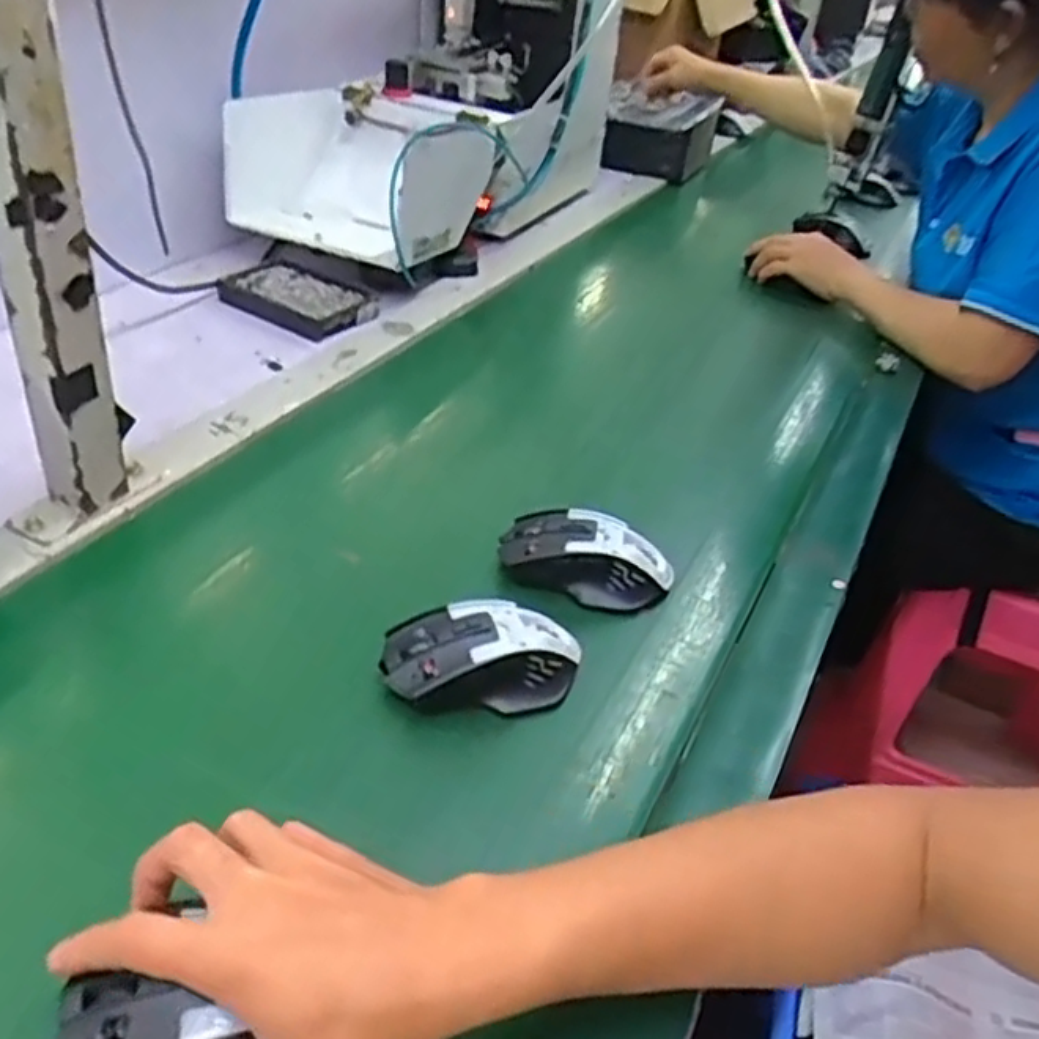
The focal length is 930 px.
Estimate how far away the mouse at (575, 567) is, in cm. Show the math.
Endpoints: (508, 529), (671, 587)
Real size ~ 11.6 cm
Apparent size = sqrt((671 - 508)**2 + (587 - 529)**2) = 173 px
Depth = focal length * real size / apparent size = 930 * 11.6 / 173 = 62.4 cm
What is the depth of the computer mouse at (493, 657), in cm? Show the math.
Endpoints: (381, 649), (580, 662)
Real size ~ 11.6 cm
Apparent size = sqrt((580 - 381)**2 + (662 - 649)**2) = 199 px
Depth = focal length * real size / apparent size = 930 * 11.6 / 199 = 54.2 cm
